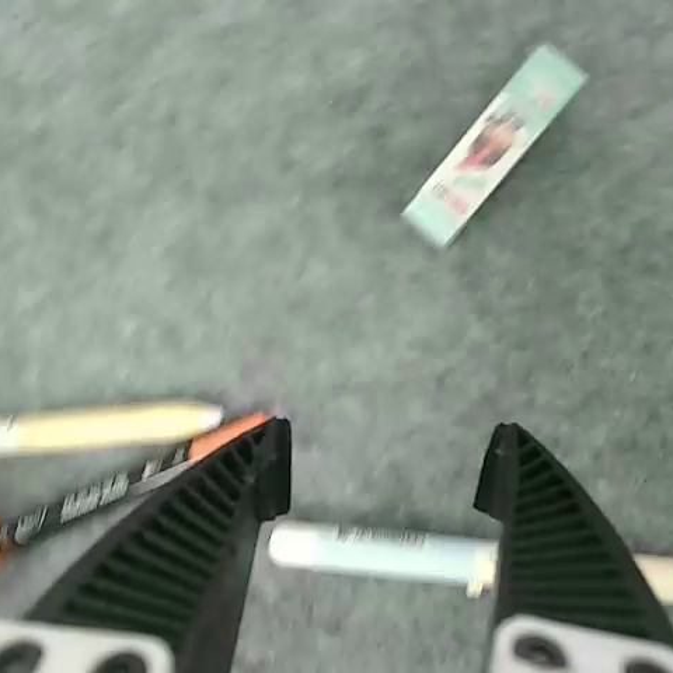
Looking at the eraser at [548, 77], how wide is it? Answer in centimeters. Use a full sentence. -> The eraser at [548, 77] is approximately 1.6 centimeters in width.
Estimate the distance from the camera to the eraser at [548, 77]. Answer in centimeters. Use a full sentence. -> The eraser at [548, 77] lies at roughly 17.4 centimeters from the camera.
